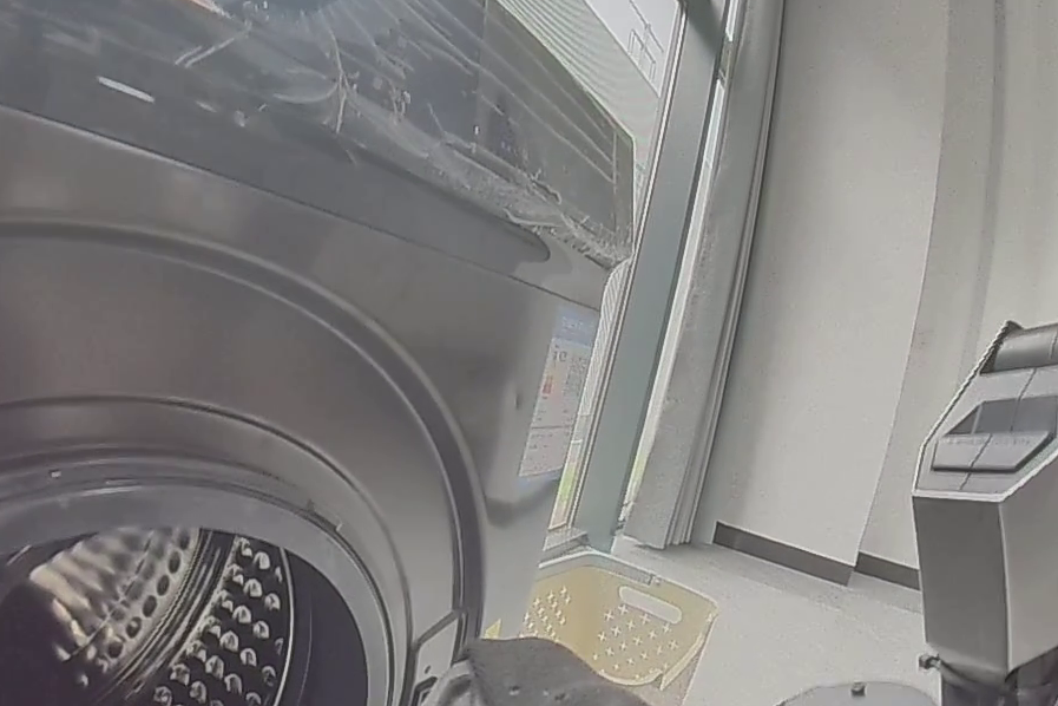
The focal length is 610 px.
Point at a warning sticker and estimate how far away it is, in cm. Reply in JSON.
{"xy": [578, 329], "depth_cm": 38.5}
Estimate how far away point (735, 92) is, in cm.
215.2
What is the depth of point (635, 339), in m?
2.125
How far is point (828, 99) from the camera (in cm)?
218.5
